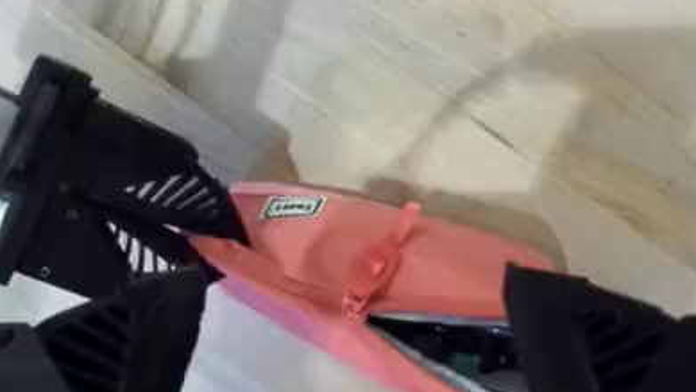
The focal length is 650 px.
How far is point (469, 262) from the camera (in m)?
0.331
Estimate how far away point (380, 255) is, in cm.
33.4
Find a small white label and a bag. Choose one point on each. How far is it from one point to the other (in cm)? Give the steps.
Small white label: at (283, 206), depth ≈ 37.8 cm
Bag: at (374, 278), depth ≈ 32.7 cm
Gap across the image ≈ 6.3 cm
Depth gap = 37.8 - 32.7 = 5.1 cm
Total distance = √(gap across the image² + depth gap²) = √(6.3² + 5.1²) = 8.1 cm
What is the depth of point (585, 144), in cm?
36.6
